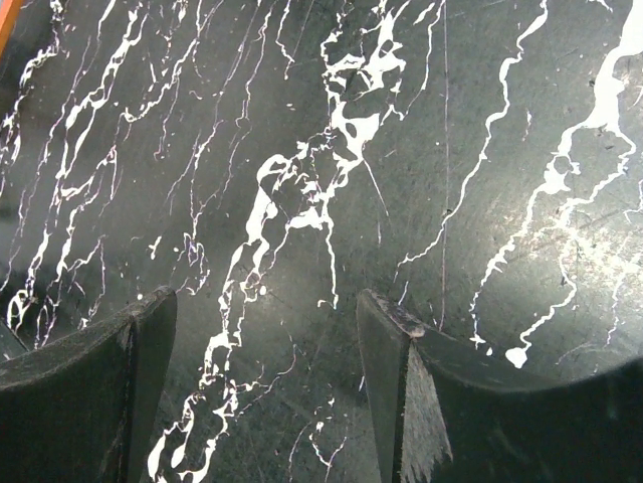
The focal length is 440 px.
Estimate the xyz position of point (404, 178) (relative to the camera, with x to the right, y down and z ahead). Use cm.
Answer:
(3.8, -2.9, 20.5)

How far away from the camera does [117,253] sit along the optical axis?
29.4 centimetres

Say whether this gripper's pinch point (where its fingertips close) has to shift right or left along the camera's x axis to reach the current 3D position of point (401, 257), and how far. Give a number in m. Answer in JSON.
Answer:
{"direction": "right", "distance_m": 0.055}

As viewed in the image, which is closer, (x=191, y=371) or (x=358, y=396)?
(x=358, y=396)

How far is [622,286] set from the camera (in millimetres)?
162

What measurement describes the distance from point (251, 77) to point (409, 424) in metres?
0.223

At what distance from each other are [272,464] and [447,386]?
0.174 metres

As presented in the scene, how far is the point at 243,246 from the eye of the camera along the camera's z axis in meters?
0.243

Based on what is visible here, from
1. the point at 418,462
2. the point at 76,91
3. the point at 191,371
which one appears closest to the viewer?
the point at 418,462

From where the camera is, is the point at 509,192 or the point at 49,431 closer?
the point at 49,431

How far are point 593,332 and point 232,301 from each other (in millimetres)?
167

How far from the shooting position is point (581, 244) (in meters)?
0.170

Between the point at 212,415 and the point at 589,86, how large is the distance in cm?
23.4

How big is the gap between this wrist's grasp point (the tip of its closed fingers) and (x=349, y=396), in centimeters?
8.2

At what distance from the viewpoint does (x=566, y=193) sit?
0.572 ft

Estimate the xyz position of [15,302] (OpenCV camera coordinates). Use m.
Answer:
(-0.261, 0.052, 0.348)

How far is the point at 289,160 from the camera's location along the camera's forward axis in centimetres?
23.7

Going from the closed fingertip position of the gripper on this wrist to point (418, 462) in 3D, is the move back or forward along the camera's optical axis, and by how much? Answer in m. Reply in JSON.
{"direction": "back", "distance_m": 0.061}

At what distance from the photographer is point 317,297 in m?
0.217

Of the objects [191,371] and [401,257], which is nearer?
[401,257]

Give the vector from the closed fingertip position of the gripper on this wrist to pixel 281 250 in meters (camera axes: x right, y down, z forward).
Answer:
(-0.002, -0.015, 0.083)

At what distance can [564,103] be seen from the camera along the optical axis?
0.179 metres

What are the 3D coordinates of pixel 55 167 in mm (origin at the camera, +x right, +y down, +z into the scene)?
(-223, -62, 347)

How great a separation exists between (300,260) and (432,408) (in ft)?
0.492

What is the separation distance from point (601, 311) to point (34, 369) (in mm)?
176

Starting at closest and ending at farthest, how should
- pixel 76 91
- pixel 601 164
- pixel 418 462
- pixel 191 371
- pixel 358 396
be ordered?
pixel 418 462
pixel 601 164
pixel 358 396
pixel 191 371
pixel 76 91

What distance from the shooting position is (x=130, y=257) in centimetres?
28.7
